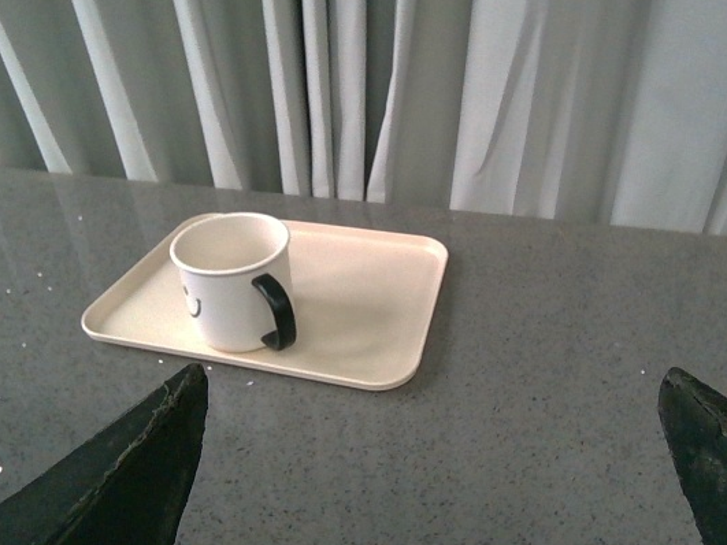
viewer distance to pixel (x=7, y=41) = 70 cm
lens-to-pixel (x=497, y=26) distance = 52 cm
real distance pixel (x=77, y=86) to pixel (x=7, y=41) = 9 cm
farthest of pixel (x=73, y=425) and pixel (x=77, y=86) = Pixel (x=77, y=86)
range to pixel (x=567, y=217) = 65 cm
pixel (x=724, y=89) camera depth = 50 cm
